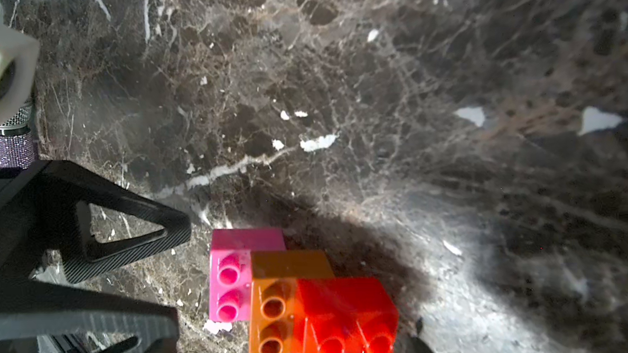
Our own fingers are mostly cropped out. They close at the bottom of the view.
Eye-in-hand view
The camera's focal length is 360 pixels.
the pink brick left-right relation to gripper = left
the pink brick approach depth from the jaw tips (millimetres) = 55
